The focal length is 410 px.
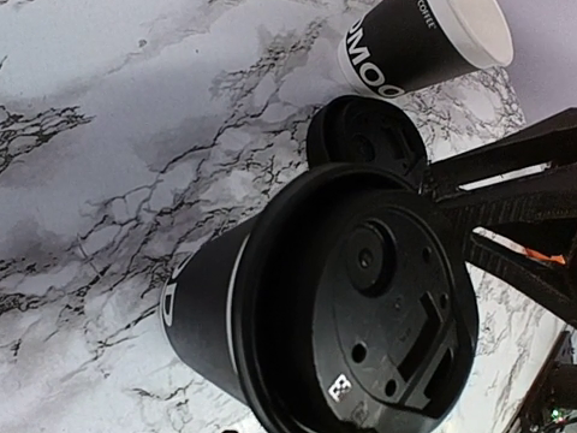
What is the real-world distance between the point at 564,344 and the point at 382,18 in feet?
1.671

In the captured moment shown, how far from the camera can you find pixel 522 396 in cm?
38.5

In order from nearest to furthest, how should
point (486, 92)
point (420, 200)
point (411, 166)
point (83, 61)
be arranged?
point (420, 200) → point (83, 61) → point (411, 166) → point (486, 92)

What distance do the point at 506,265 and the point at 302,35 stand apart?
22.2cm

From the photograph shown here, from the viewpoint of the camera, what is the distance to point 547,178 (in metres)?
0.113

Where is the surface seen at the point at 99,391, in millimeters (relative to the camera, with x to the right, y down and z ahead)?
(-88, 80, 162)

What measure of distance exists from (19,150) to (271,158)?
0.462ft

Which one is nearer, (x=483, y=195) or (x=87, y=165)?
(x=483, y=195)

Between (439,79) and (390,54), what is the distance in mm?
39

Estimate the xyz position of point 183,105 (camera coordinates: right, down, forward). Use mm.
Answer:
(-58, -61, 214)

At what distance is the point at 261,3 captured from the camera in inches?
10.27

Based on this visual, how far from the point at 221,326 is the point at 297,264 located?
2.7 centimetres

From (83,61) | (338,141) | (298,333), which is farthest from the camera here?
(338,141)

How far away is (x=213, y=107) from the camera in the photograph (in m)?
0.224

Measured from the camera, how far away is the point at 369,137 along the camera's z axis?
25.4cm

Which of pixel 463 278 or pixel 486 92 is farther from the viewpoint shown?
pixel 486 92

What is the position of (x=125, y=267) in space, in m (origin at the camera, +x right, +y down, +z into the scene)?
(-0.077, 0.024, 0.182)

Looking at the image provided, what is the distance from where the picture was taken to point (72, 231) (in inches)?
6.69

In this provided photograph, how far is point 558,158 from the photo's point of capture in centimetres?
13.4

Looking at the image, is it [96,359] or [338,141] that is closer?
[96,359]

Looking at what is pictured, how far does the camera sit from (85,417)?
0.155 m

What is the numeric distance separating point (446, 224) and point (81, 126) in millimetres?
169

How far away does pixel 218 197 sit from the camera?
0.217 metres
